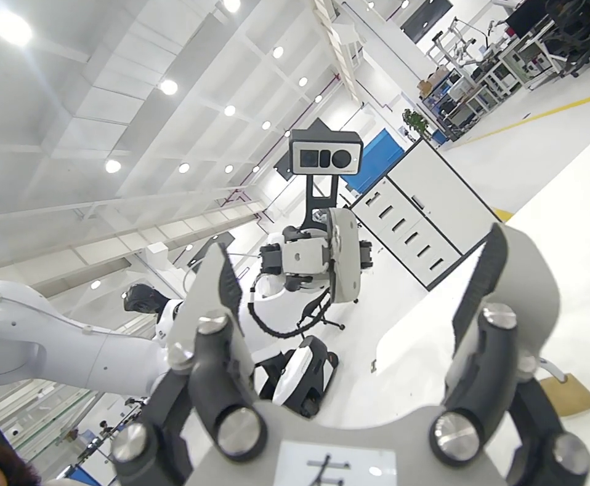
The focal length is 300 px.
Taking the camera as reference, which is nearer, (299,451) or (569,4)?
(299,451)

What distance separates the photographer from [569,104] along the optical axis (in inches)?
97.54

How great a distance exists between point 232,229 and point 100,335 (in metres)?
6.12

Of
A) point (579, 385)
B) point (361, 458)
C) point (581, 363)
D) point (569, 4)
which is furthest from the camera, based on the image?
point (569, 4)

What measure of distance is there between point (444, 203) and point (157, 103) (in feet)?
13.13

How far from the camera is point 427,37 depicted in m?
5.47

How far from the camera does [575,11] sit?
8.728 feet

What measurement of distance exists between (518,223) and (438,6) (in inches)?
288.13

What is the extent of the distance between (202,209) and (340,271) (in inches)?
281.98

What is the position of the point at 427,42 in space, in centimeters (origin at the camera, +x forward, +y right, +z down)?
(550.3, 274.4, -417.8)

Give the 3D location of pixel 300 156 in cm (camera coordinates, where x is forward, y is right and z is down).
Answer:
(25.9, 0.7, -7.8)

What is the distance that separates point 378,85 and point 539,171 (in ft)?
15.00

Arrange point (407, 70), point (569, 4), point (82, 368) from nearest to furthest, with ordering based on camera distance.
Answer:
point (82, 368) < point (569, 4) < point (407, 70)

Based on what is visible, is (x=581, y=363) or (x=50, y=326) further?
(x=50, y=326)

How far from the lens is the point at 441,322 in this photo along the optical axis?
1.432 feet

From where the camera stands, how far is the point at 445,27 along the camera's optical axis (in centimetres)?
535.0

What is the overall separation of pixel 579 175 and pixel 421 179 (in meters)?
1.60

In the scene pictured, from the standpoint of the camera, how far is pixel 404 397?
389 mm

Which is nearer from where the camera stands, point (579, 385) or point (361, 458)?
point (361, 458)

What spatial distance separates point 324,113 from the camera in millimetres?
6186

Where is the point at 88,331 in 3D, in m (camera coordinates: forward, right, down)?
(0.503, -0.325, 0.140)

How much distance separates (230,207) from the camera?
674.1 cm

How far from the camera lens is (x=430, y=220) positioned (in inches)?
75.97
